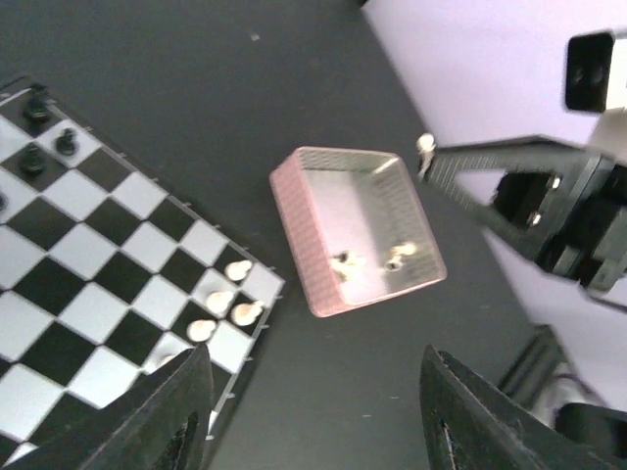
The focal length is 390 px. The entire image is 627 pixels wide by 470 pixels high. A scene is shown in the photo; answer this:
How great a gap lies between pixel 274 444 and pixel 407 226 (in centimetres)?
30.1

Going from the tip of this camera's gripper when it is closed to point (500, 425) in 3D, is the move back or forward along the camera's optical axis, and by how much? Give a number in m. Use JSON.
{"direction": "back", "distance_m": 0.038}

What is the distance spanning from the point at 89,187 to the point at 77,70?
0.125 m

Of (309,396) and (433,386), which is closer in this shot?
(433,386)

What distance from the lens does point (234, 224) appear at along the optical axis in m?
0.372

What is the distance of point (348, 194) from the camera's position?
484 mm

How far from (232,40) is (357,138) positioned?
205 millimetres

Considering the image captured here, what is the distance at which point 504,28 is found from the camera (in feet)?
2.023

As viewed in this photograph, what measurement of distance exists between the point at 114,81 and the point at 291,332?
0.940 ft

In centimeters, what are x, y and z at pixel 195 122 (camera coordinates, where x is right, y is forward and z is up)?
(-12.2, 39.0, 11.7)

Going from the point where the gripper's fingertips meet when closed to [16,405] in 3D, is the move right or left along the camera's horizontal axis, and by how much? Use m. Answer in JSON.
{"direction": "left", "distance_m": 0.173}

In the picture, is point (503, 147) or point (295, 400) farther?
point (295, 400)

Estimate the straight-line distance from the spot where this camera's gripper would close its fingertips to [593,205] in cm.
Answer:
18.3

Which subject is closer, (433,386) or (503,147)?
(433,386)

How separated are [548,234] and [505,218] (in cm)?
3.2

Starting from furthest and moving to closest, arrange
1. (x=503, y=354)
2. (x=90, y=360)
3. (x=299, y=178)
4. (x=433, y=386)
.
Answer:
(x=503, y=354)
(x=299, y=178)
(x=90, y=360)
(x=433, y=386)

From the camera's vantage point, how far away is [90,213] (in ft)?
0.928

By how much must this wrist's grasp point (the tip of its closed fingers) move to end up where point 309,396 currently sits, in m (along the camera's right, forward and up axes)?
(-0.006, 0.253, -0.111)

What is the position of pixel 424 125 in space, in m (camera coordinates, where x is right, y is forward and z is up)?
(0.194, 0.680, 0.198)

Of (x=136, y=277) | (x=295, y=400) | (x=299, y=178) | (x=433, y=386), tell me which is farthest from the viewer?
(x=299, y=178)

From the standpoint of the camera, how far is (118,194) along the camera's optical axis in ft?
0.985

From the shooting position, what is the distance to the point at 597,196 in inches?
7.81

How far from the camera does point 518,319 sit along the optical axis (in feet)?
2.032

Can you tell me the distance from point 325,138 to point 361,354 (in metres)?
0.275

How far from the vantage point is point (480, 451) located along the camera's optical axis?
0.062 meters

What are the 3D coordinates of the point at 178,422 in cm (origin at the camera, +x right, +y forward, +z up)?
(-2.7, 7.5, -3.7)

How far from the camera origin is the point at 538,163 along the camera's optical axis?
197mm
